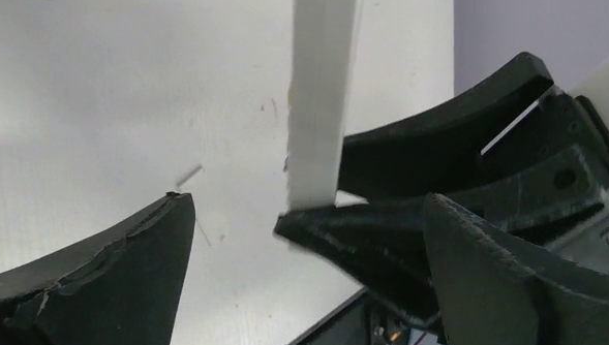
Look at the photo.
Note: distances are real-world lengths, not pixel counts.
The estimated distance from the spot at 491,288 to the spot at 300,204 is 104 millimetres.
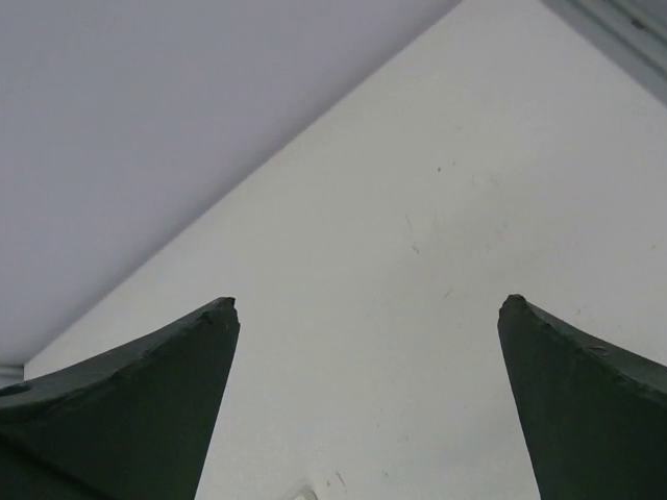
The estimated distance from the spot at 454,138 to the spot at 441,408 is 322 millimetres.
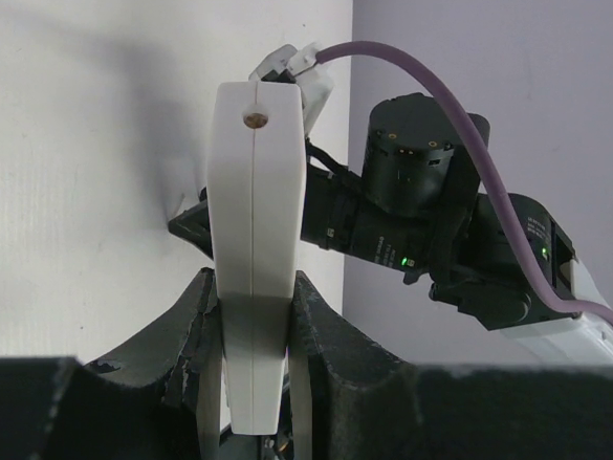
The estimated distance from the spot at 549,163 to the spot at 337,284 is 413 millimetres.
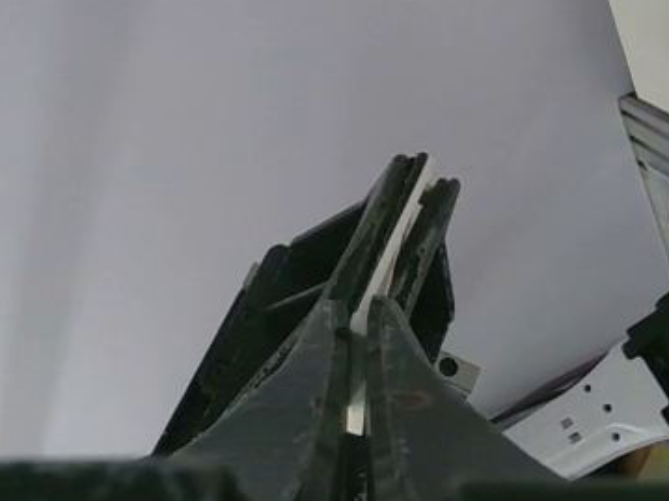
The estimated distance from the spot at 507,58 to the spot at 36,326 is 508 millimetres.
